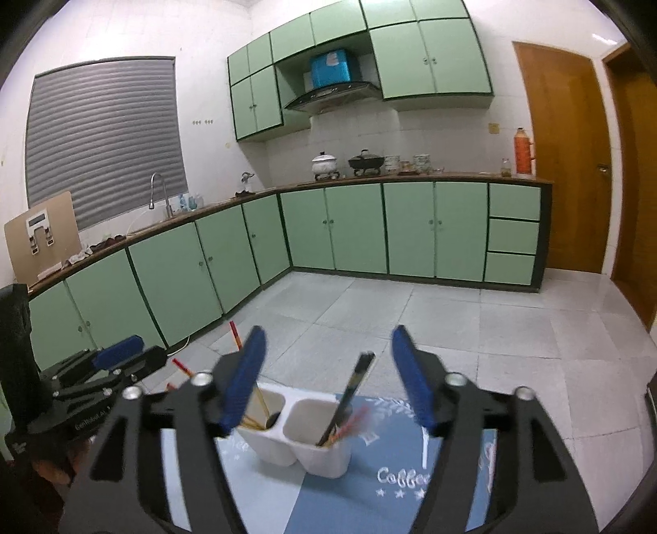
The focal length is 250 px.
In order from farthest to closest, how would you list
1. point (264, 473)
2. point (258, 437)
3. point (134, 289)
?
1. point (134, 289)
2. point (264, 473)
3. point (258, 437)

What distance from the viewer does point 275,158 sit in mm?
2607

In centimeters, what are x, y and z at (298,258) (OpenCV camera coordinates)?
(-28.6, -8.9, 230.4)

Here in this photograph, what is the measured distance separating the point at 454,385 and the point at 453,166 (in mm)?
2153

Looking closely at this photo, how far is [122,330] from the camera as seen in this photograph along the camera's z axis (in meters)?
1.040

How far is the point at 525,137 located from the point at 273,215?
2070 millimetres

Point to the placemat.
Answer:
(390, 485)

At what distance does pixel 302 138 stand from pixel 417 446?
264.9 centimetres

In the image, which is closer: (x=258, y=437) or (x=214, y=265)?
(x=258, y=437)

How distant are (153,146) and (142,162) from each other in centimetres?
16.9

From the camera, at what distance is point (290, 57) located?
5.205ft

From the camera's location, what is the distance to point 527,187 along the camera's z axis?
1135mm

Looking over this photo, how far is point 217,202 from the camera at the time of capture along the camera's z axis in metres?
2.151

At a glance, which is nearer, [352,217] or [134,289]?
[134,289]

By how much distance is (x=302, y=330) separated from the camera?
4.895 feet

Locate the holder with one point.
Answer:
(288, 446)

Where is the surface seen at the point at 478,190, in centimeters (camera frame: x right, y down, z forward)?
(93.4, -48.8, 132.6)

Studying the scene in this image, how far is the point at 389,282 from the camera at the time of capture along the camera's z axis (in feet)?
6.205

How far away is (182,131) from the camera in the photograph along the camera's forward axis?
1.697 meters

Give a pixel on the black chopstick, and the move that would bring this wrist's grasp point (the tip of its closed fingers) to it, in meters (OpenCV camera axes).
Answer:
[353, 390], offset (0.023, 0.083, 0.097)
